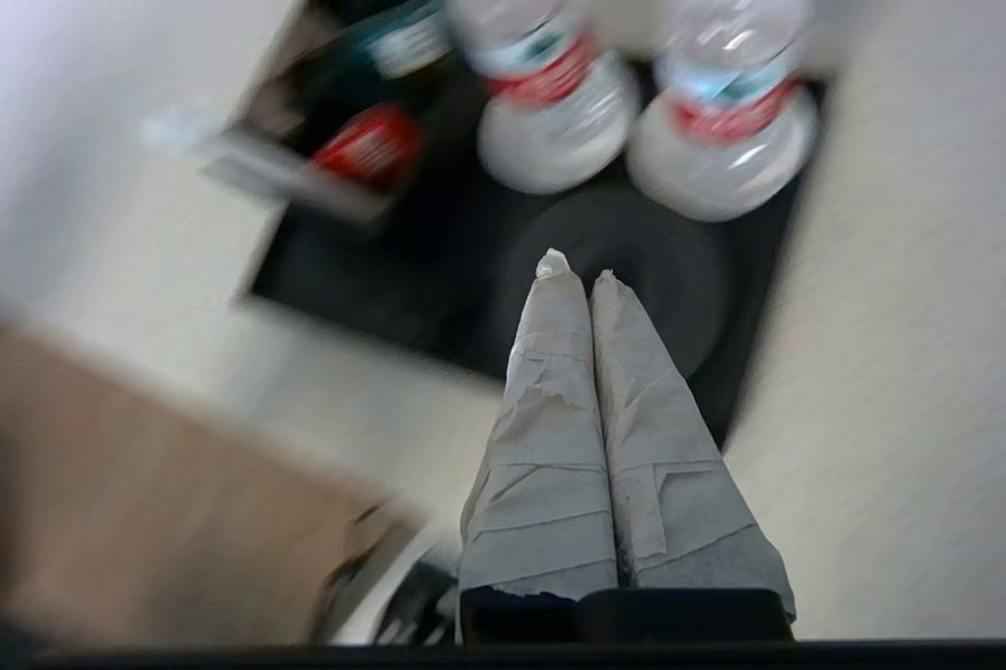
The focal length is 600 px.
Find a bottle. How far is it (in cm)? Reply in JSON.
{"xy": [729, 122], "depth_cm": 28.6}
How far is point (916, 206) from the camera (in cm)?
31.8
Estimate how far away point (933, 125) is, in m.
0.325
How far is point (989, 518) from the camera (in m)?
0.275
